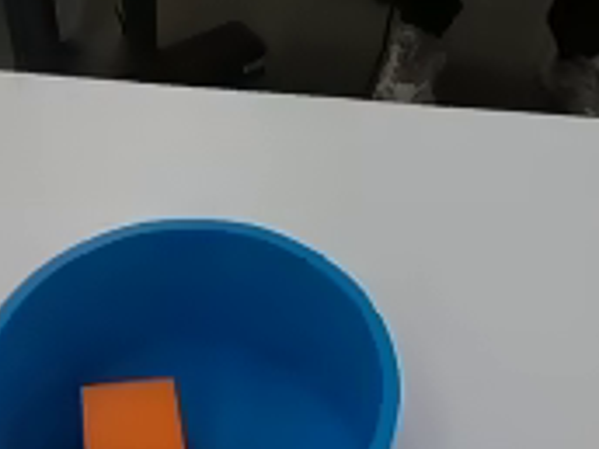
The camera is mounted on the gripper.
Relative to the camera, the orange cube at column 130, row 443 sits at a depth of 45.8 centimeters.
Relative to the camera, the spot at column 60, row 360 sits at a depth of 46.8 centimeters.
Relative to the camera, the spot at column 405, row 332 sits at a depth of 55.5 centimeters.
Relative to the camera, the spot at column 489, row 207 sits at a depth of 62.1 centimeters.
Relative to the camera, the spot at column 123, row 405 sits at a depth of 47.1 centimeters.
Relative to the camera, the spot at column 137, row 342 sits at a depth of 49.8 centimeters.
